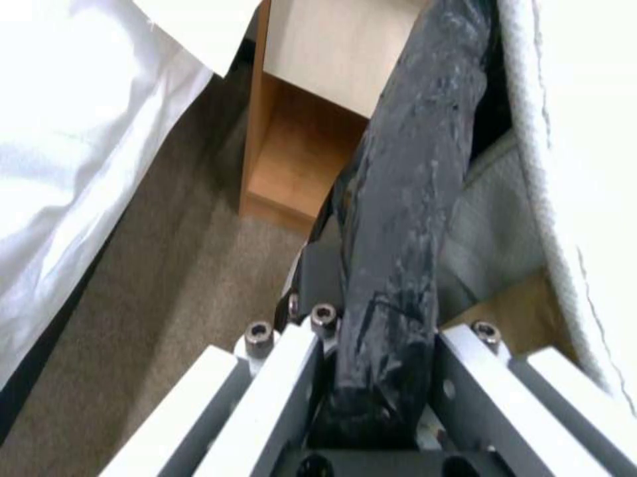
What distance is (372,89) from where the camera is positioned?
463 mm

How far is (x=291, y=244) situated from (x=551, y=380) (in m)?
0.635

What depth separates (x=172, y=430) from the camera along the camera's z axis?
65 millimetres

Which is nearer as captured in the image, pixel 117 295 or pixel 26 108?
pixel 26 108

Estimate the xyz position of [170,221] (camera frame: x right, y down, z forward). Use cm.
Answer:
(-29.5, -2.5, 65.1)

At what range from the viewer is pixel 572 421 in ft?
0.226

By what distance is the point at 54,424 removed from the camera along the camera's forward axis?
1.580 feet

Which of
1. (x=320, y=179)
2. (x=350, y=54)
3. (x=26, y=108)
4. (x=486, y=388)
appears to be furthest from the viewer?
(x=320, y=179)

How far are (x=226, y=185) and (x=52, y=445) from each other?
44.3 cm

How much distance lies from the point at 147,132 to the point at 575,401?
0.264m

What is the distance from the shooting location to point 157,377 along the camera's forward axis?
54.3cm

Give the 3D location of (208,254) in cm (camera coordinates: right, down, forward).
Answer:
(-21.6, 2.4, 64.5)

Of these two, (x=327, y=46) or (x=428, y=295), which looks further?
(x=327, y=46)

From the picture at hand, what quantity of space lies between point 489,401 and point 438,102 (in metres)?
0.059

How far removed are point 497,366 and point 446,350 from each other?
1.2cm

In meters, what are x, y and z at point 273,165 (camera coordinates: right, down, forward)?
(-0.094, -0.116, 0.697)

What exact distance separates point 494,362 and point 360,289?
0.035 metres

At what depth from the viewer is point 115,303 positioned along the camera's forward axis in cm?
56.6

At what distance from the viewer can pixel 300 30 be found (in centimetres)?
43.5

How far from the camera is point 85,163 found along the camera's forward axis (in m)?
0.193

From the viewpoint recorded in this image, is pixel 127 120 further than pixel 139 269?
No

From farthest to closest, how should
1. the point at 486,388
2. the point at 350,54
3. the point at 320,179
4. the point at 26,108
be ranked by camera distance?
the point at 320,179
the point at 350,54
the point at 26,108
the point at 486,388

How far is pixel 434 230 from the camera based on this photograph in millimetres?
82
